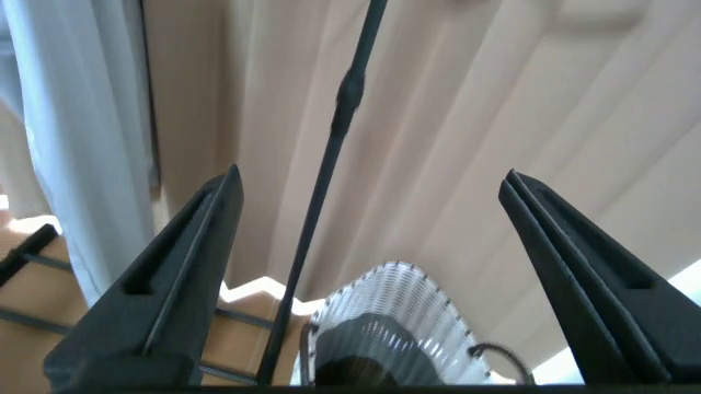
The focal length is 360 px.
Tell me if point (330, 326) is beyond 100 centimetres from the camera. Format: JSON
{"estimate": false}
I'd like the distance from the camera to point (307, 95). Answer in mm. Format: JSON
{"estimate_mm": 719}
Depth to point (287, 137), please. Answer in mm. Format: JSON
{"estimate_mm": 792}
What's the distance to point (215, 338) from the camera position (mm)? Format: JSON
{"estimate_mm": 920}
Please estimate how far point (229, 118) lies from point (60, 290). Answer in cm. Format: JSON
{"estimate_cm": 64}
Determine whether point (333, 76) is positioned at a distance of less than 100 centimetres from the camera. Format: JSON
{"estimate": true}
